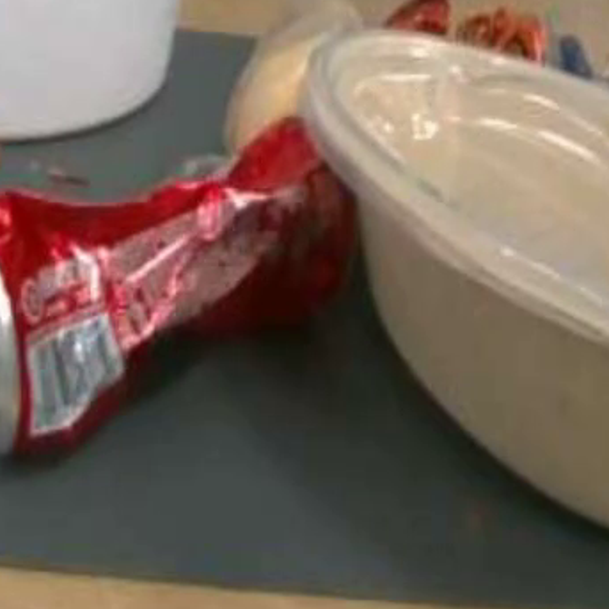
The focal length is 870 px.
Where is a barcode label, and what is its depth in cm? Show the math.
Position in the image: (75, 361)
Endpoints: (31, 388), (121, 355)
Size in pixels = √((121 - 31)² + (388 - 355)²) = 96 px
Actual size ≈ 2.7 cm
Depth = focal length × actual size / size in pixels = 870 × 2.7 / 96 = 24.5 cm
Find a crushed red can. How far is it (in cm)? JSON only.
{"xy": [75, 290], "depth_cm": 24.5}
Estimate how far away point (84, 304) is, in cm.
24.6
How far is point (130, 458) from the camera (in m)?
0.259
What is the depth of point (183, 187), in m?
0.269
